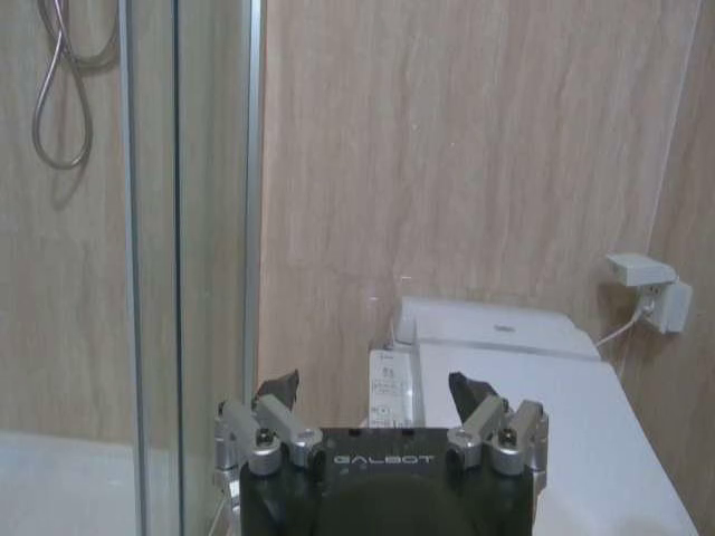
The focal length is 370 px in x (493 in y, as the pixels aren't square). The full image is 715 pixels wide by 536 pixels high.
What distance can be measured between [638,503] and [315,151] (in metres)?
0.839

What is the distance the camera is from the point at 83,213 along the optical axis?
0.967 m

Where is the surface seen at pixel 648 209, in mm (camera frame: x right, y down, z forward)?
(775, -131, 978)

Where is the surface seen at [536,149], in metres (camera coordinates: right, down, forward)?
(0.457, -0.246, 0.950)

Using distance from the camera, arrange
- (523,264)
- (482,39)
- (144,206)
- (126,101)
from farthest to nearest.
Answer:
1. (523,264)
2. (482,39)
3. (144,206)
4. (126,101)

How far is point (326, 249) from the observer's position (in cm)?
99.0

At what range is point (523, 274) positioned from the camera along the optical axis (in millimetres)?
1005

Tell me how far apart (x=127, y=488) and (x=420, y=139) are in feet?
3.349

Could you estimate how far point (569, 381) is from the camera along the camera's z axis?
67.7 cm

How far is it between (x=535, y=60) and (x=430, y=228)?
410 millimetres

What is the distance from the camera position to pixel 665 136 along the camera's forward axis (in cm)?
95.1

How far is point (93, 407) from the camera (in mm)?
1028

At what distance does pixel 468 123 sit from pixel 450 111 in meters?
0.053

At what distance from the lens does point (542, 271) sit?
100.3cm

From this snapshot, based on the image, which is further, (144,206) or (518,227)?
(518,227)

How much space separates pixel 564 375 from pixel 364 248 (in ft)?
1.717

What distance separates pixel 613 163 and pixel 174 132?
1.043 metres

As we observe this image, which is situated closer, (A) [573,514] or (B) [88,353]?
(A) [573,514]

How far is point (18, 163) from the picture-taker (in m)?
0.948

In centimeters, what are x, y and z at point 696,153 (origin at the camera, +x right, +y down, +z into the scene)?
(81.1, -22.0, 87.9)

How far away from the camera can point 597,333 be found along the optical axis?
3.371ft

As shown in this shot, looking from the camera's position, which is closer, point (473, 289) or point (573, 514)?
point (573, 514)

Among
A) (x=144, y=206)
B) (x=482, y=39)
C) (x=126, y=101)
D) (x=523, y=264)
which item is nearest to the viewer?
(x=126, y=101)
